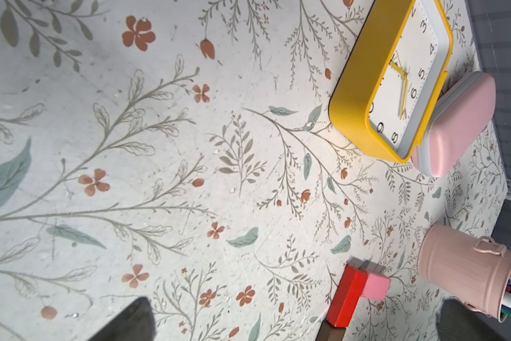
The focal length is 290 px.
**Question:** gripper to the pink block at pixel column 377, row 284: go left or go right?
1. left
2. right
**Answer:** 2

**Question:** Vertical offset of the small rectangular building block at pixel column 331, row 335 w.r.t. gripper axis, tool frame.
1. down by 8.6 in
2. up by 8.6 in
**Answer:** 1

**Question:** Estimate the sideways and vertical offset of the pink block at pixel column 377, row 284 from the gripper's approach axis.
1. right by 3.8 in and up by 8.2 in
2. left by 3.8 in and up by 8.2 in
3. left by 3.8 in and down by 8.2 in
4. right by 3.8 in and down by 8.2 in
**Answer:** 4

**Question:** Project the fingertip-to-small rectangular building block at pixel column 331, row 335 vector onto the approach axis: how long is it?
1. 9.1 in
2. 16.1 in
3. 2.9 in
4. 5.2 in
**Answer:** 4

